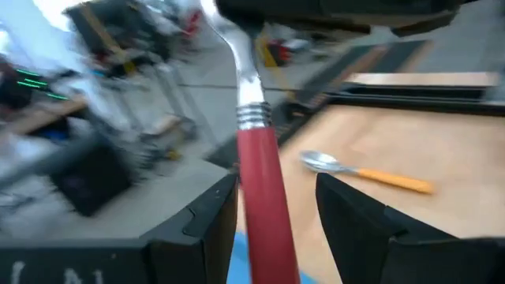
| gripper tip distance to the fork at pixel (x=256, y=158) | 25 mm |
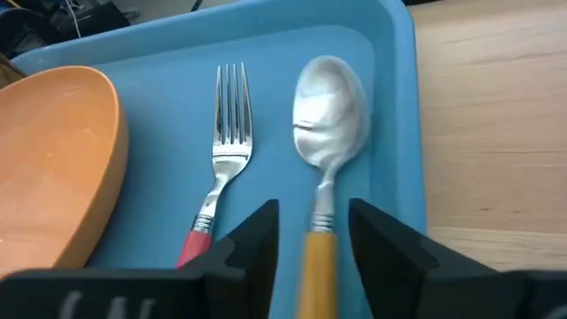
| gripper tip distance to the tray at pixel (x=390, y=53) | 103 mm |
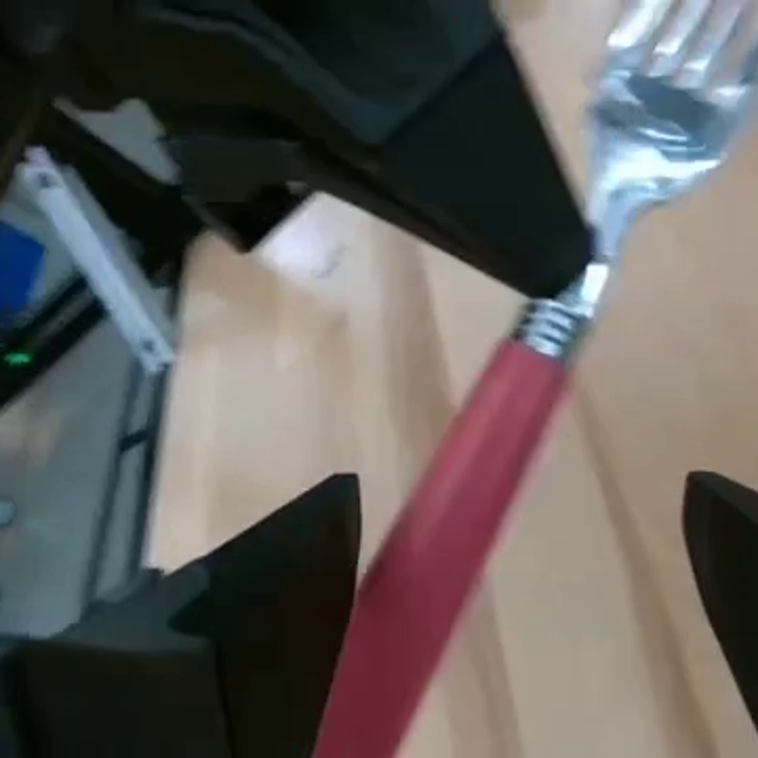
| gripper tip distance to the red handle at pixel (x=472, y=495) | 8 mm |
